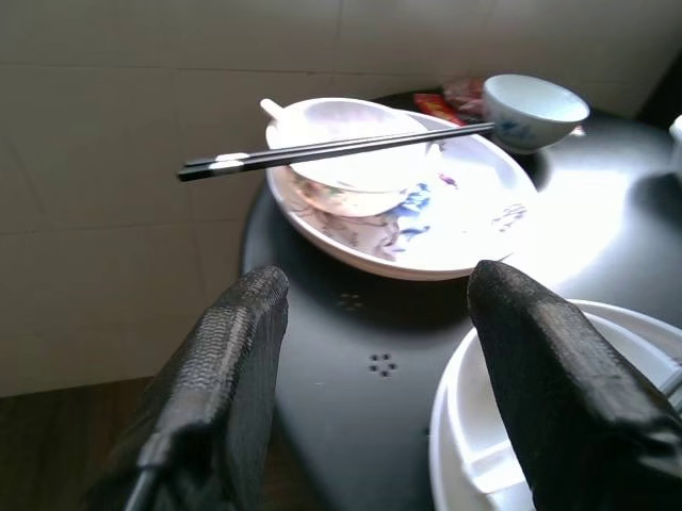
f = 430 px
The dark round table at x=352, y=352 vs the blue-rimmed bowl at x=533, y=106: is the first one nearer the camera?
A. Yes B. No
A. Yes
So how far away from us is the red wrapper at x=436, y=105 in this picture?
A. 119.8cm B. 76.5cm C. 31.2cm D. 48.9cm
D. 48.9cm
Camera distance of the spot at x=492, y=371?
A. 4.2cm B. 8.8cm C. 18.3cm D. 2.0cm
B. 8.8cm
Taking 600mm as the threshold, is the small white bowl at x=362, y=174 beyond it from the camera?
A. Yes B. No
B. No
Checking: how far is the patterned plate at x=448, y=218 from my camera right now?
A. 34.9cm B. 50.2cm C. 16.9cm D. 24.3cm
A. 34.9cm
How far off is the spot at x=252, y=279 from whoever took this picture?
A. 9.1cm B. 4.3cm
A. 9.1cm
